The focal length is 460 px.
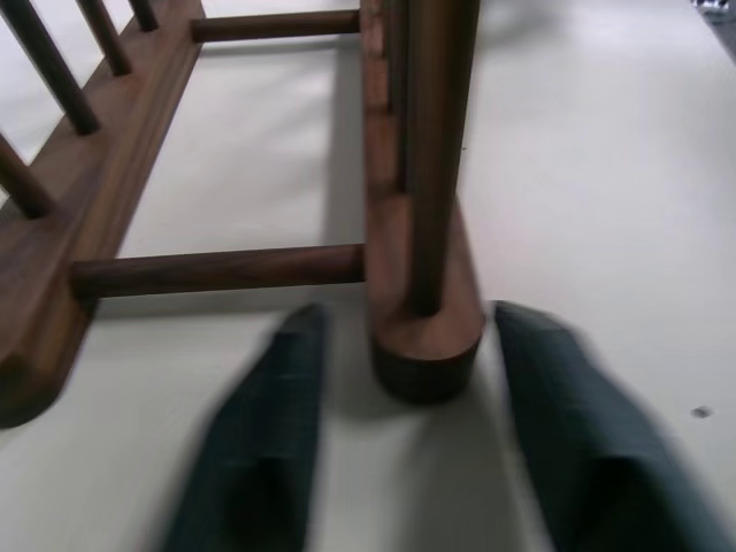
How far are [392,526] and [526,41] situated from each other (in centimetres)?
20.2

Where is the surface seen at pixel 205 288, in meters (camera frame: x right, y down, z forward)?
(-0.040, 0.002, 0.112)

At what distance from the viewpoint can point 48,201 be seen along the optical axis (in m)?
0.127

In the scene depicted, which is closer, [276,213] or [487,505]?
[487,505]

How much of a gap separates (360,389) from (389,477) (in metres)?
0.019

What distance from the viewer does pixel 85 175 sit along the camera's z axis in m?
0.140

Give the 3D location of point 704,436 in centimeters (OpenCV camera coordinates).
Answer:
(6.7, 3.1, 8.9)

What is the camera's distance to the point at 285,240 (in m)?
0.130

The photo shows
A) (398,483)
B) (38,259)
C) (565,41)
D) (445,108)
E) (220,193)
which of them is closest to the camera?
(445,108)

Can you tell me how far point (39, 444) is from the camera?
0.315 ft

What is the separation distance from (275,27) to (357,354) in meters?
0.177

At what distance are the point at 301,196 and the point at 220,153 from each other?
1.63 inches

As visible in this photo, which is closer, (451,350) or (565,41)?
(451,350)

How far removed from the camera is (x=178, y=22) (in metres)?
0.204

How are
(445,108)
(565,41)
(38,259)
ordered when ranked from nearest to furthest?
(445,108) < (38,259) < (565,41)

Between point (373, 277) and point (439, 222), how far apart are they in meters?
0.028

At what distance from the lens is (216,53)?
0.217m

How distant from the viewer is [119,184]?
148 millimetres

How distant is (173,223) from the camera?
5.47 inches

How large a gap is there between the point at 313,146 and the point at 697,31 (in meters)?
0.186

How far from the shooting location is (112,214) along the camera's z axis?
5.58 inches

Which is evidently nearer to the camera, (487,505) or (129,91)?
(487,505)

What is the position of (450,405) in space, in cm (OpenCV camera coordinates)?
(1.7, 2.6, 9.6)
